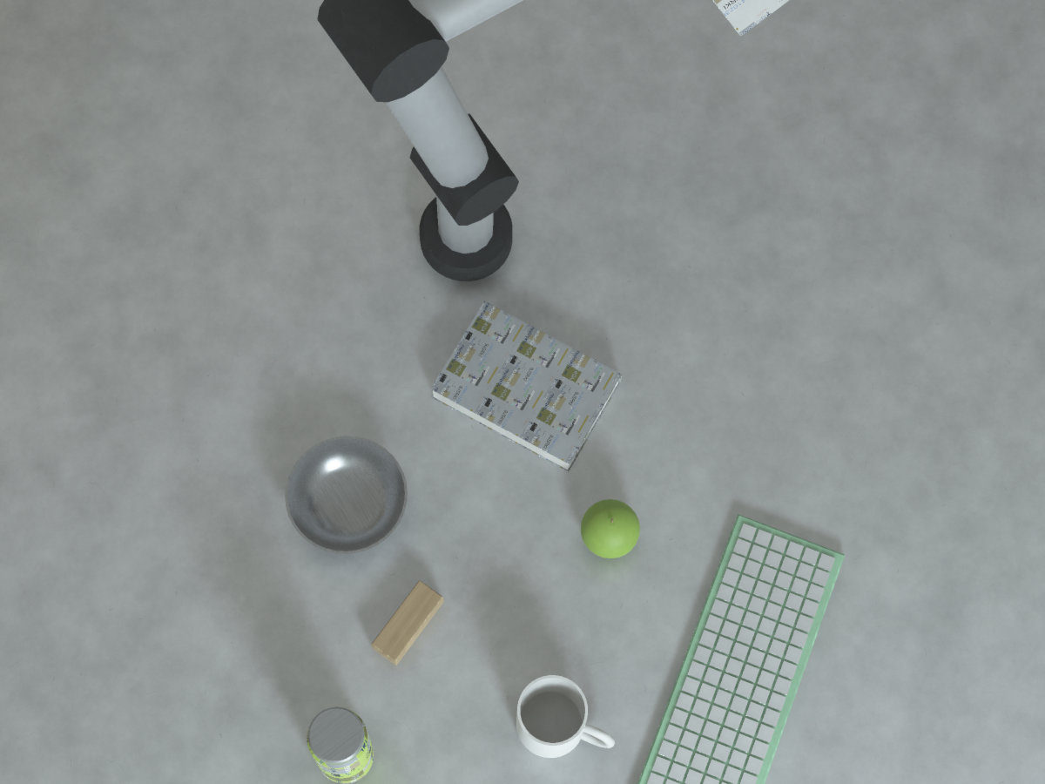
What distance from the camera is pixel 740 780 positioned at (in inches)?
86.84

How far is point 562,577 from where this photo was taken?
2289mm

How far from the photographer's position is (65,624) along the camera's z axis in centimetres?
226.4

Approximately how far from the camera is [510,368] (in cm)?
233.6

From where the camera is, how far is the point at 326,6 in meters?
1.82

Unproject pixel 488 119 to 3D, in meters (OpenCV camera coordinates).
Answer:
(-0.041, -0.335, 2.472)

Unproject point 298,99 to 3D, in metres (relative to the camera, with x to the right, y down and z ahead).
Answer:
(-0.277, -0.361, 2.476)

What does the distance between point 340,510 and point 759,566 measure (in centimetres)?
48.4

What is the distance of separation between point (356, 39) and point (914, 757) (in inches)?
40.26

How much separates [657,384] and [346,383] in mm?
367

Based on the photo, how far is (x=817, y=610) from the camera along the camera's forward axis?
226.8cm

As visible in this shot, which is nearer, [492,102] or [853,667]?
[853,667]

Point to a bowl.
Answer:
(346, 495)

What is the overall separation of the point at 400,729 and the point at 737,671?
1.251 feet

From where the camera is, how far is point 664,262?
241.5cm

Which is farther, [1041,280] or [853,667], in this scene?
[1041,280]

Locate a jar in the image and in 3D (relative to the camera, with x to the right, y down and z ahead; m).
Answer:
[340,745], at (-0.188, 0.366, 2.078)

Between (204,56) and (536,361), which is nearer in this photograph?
(536,361)

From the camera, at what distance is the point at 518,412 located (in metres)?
2.32
